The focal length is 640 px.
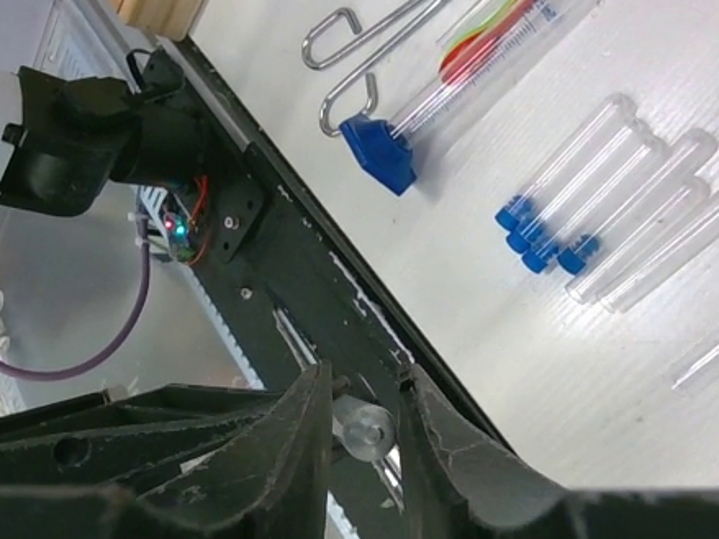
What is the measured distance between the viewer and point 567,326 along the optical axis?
320 mm

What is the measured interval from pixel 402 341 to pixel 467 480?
309 mm

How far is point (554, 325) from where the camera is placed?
0.324 meters

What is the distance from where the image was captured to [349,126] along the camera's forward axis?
35.0cm

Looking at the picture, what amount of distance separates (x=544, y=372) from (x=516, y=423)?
0.033 meters

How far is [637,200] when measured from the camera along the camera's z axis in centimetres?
29.7

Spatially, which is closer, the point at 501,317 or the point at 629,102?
the point at 629,102

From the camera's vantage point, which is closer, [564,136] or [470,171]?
[564,136]

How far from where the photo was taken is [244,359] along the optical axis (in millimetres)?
478

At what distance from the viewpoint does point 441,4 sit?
370 mm

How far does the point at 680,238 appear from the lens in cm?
28.5

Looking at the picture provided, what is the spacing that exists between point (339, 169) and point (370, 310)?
95 millimetres

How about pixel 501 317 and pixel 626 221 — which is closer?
pixel 626 221

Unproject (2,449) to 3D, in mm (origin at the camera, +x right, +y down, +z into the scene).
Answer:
(-92, 47, 164)

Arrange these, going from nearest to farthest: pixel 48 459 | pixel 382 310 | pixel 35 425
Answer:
pixel 48 459 → pixel 35 425 → pixel 382 310

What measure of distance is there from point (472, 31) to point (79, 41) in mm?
465

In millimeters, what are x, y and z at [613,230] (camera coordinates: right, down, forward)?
(122, -19, 305)

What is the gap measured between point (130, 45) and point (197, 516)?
23.70 inches

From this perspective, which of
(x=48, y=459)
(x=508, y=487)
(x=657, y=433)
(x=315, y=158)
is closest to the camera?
(x=508, y=487)

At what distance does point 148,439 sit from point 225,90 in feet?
1.254

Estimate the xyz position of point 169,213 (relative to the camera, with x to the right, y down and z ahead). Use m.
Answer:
(-0.158, -0.046, 0.540)

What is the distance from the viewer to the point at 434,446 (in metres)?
0.093

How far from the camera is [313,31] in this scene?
17.16 inches
